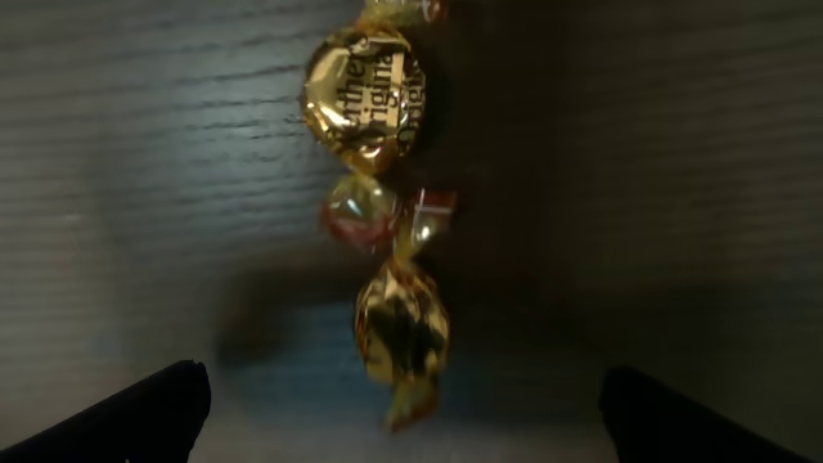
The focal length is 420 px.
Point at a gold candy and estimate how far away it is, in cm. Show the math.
Position in the image: (364, 88)
Endpoints: (325, 144), (409, 45)
Span in the image = √((409 − 325)² + (144 − 45)²) = 130 px
Real span ≈ 2.3 cm
Distance from the camera = focal length × real span ÷ span in the image = 420 × 2.3 ÷ 130 = 7.4 cm
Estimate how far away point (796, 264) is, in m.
0.096
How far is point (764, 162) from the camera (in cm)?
8.9
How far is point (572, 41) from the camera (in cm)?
8.3
